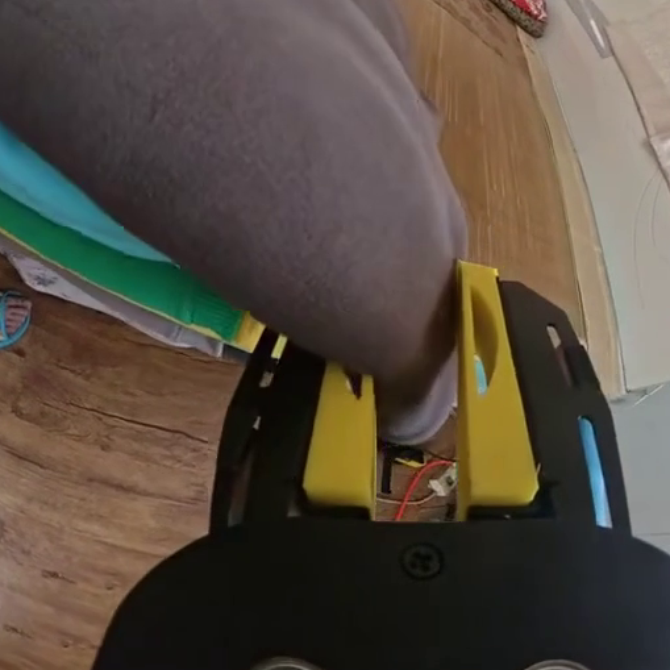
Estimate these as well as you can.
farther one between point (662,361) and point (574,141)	Point (574,141)
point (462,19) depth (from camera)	84.8 cm
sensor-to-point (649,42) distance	70.1 cm
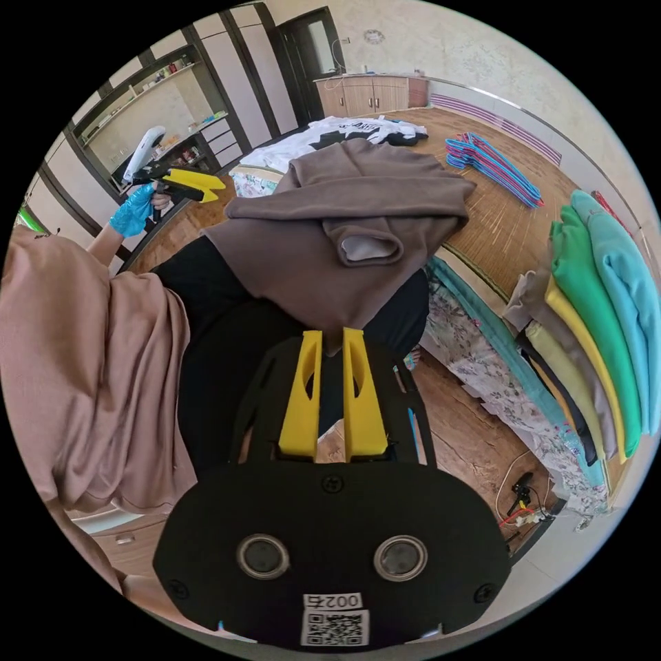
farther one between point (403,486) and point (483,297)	Point (483,297)
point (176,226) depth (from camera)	170.7 cm
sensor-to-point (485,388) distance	43.1 cm
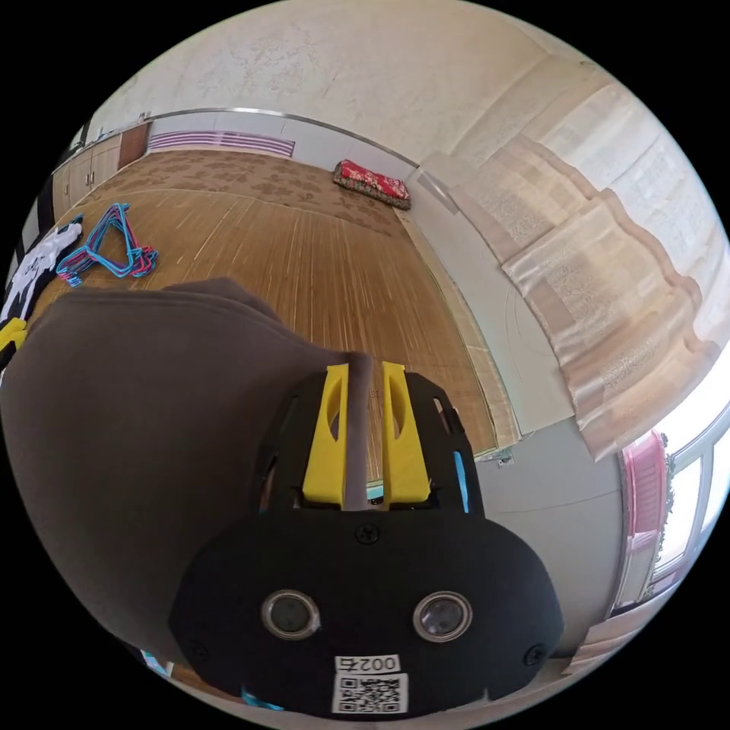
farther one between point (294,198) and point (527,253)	Point (294,198)
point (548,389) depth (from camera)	61.3 cm
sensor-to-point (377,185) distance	118.8 cm
